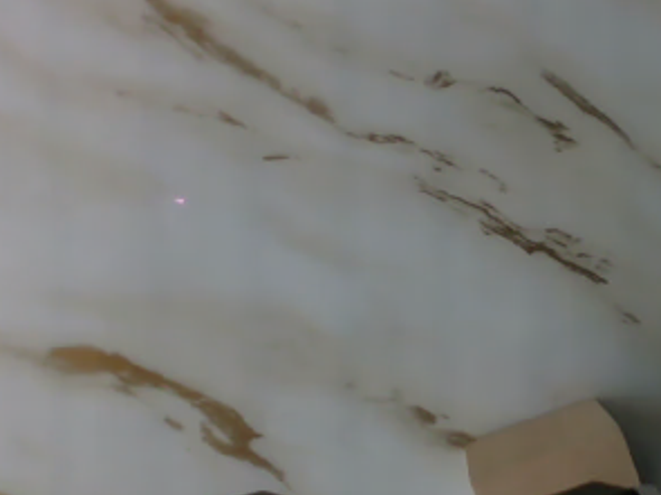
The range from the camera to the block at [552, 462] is 345mm.
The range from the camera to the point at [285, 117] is 407mm.
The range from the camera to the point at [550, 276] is 400mm.
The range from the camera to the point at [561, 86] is 396mm.
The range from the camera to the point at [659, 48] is 392mm.
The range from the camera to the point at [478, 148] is 401mm.
